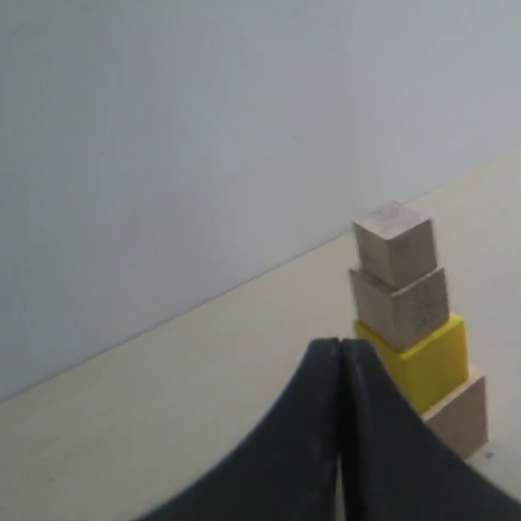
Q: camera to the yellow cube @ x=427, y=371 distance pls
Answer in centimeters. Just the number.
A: 38.7
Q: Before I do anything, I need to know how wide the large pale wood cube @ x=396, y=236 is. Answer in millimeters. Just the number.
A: 52
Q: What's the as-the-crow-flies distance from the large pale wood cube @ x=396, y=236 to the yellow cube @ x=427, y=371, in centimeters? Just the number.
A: 11.4
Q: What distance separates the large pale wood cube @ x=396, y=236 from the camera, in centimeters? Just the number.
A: 33.5
